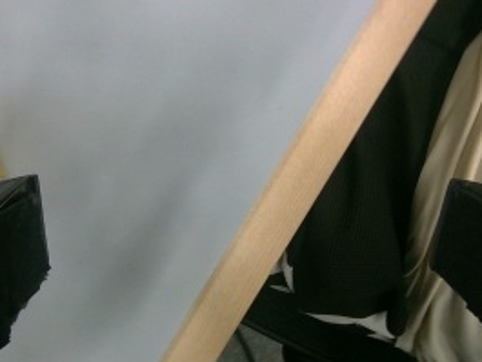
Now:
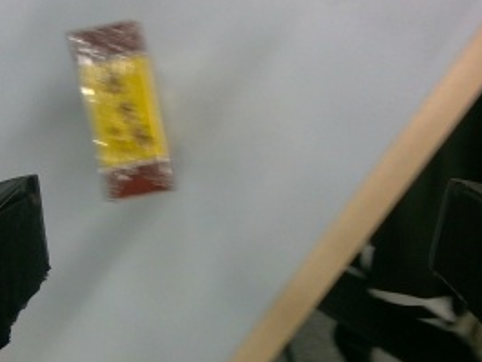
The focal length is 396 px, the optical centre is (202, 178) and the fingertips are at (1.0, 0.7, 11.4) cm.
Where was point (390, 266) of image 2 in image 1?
[312, 287]
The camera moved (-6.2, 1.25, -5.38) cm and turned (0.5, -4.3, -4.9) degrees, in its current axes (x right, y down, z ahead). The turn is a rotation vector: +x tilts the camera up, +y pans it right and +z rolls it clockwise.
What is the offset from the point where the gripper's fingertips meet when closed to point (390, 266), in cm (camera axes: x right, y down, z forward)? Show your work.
Same point in image 1: (312, 287)
Lens distortion: small
With the camera's turn undone = (312, 287) rotated by (-0.5, 4.3, 4.9) degrees = (335, 304)
Parallax in x = 335 − 390 = -55 px
Pixels from centre = 335 − 202 = 133 px
Depth = (focal length × move right − pixels from centre × move ahead) ÷ parallax = (396 × (-6.2) − 133 × (-5.38)) ÷ (-55) = (-2455.2 − (-715.54)) ÷ (-55) = -1739.66 ÷ (-55) = 31.6 cm
Right of the camera = (x − centre x) × depth ÷ focal length = (390 − 202) × 31.6 ÷ 396 = 15.0 cm
Down from the camera = (y − centre y) × depth ÷ focal length = (266 − 178) × 31.6 ÷ 396 = 7.0 cm
From the fingertips = (right, down, depth) − fingertips = (15.0, 7.0, 31.6) − (1.0, 0.7, 11.4) = (14.0, 6.3, 20.2) cm
Is that point where the fingertips would close? no
